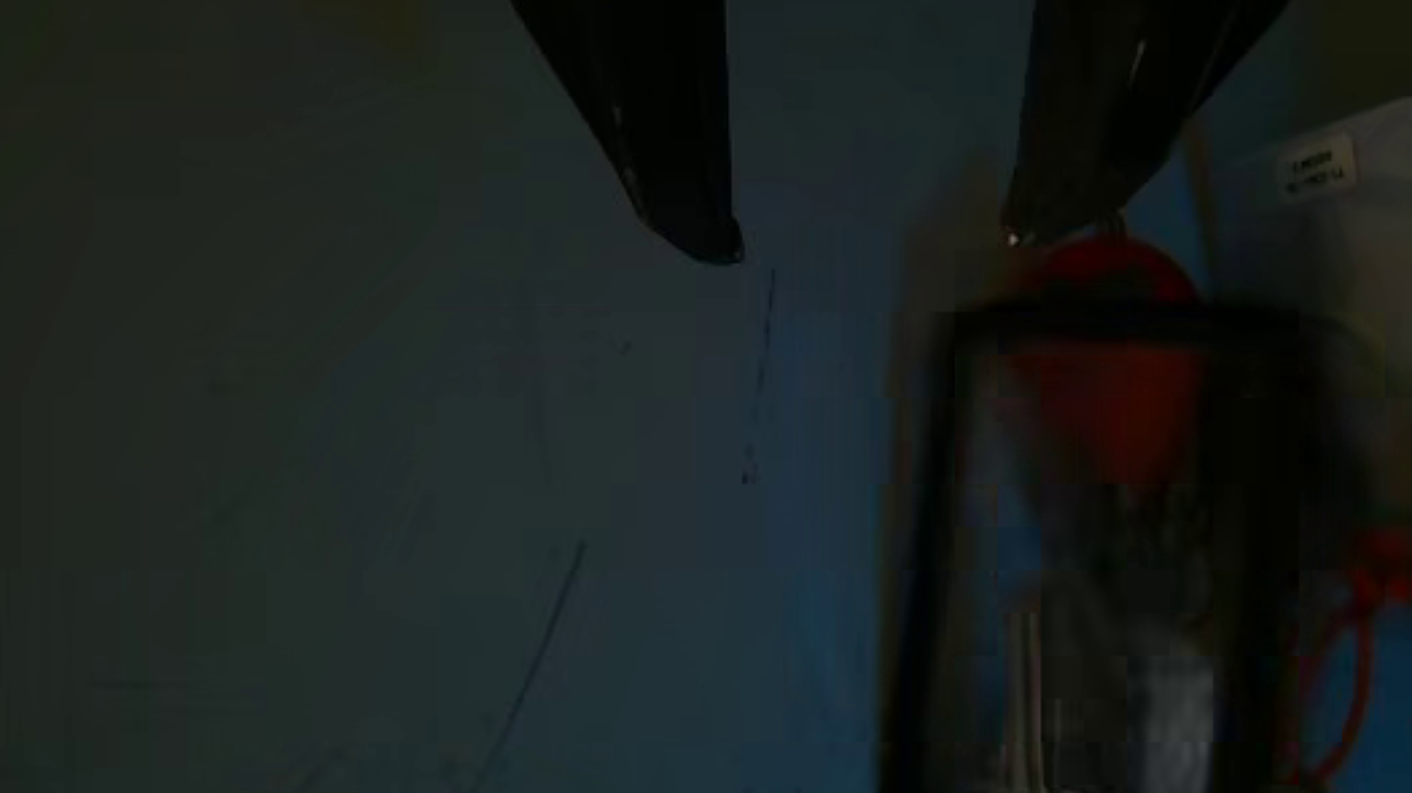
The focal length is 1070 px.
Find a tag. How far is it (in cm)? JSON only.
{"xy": [1316, 168], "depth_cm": 25.7}
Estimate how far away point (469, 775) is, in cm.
16.8
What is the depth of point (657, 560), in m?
0.19
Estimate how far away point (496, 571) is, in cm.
17.6
